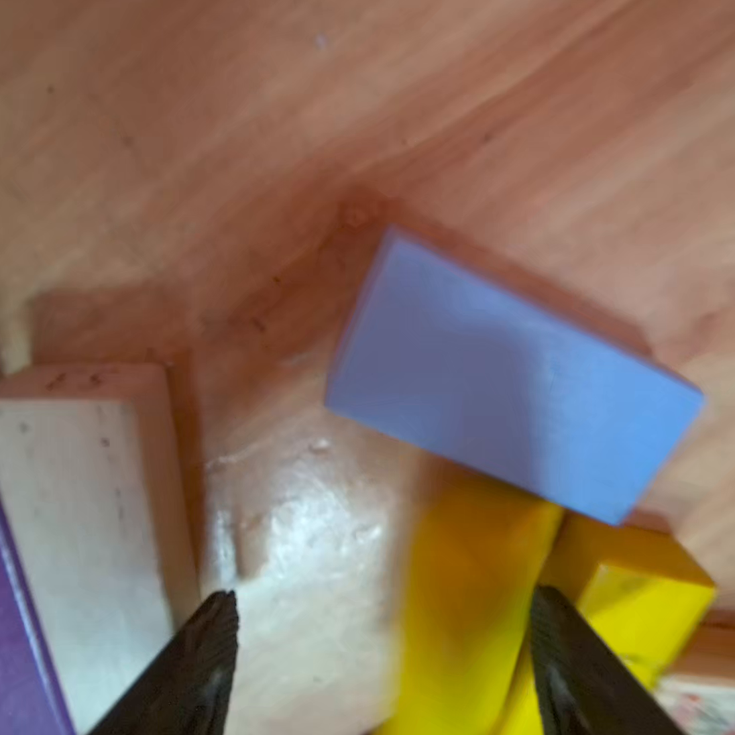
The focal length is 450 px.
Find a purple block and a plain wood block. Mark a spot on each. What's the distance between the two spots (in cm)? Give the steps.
Purple block: at (473, 374), depth ≈ 7.3 cm
Plain wood block: at (74, 424), depth ≈ 7.3 cm
Gap in the image plane ≈ 6.5 cm
Depth gap = 7.3 − 7.3 = 0.0 cm
Total distance = √(gap in the image plane² + depth gap²) = √(6.5² + 0.0²) = 6.5 cm
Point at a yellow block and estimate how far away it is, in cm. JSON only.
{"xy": [634, 581], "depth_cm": 9.1}
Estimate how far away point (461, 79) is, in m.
0.071
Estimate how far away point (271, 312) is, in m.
0.082
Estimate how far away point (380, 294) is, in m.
0.067
